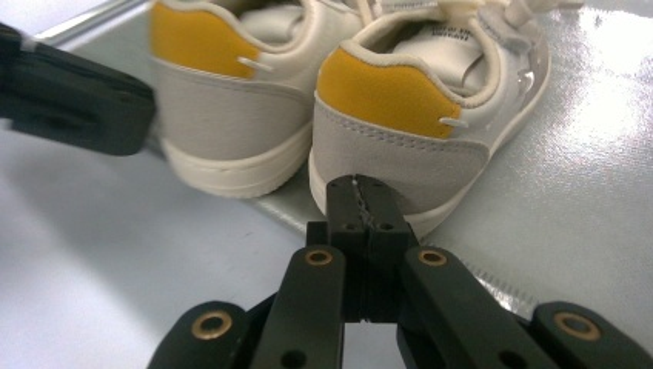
Taking 9.7cm as the threshold, is pixel column 80, row 185 beyond it from the camera?
yes

Estimate the extra distance from the camera to pixel column 587, row 74 compared with pixel column 251, row 74. In centimeters, please. Leave out the unit.
7

Which is farther out, pixel column 545, row 31 or pixel column 71, row 312?
pixel column 545, row 31

